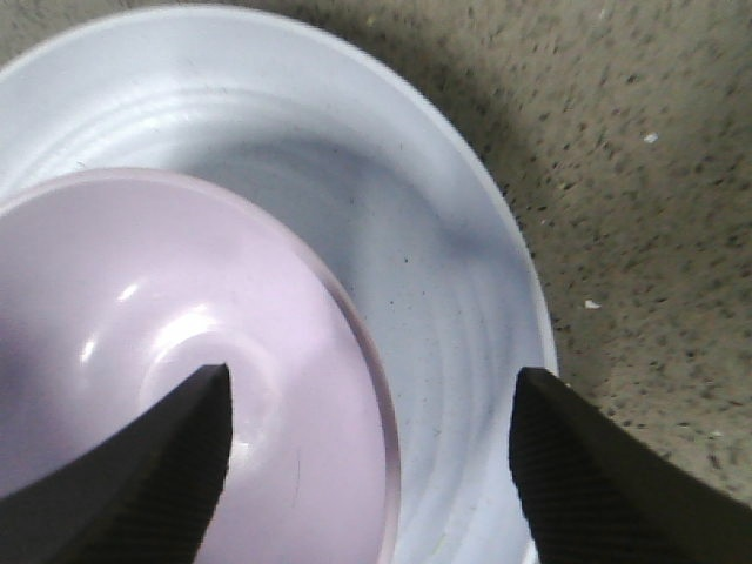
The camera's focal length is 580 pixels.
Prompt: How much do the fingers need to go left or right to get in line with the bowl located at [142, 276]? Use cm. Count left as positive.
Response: 7.0

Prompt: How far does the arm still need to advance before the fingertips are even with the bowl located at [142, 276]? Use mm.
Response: 63

